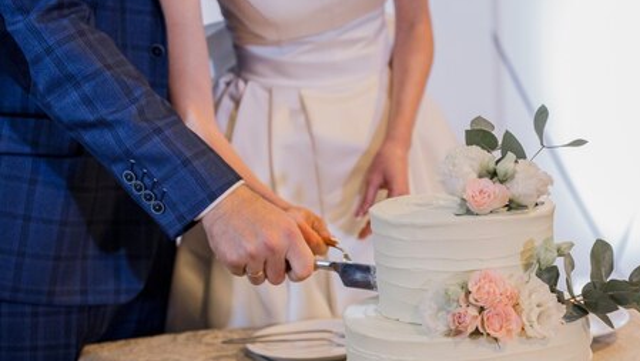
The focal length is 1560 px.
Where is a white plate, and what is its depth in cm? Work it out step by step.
Position in the image: (301, 347)
Opposite edges: (245, 346), (344, 341)
Size in the image = sqrt((344 - 245)^2 + (346 - 341)^2) = 99 px
Actual size: about 12.2 cm
Distance from the camera = focal length * actual size / size in the image = 1560 * 12.2 / 99 = 192.2 cm
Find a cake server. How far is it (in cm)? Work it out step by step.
Position in the image: (351, 273)
Opposite edges: (317, 261), (377, 283)
Size in the image = sqrt((377 - 317)^2 + (283 - 261)^2) = 64 px
Actual size: about 7.2 cm
Distance from the camera = focal length * actual size / size in the image = 1560 * 7.2 / 64 = 175.5 cm
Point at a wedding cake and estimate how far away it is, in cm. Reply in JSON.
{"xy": [478, 308], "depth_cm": 147.3}
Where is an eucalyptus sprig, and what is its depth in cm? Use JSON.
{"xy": [597, 284], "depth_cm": 150.9}
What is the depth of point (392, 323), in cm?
155.9
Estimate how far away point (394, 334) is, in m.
1.522
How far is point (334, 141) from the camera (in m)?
2.388
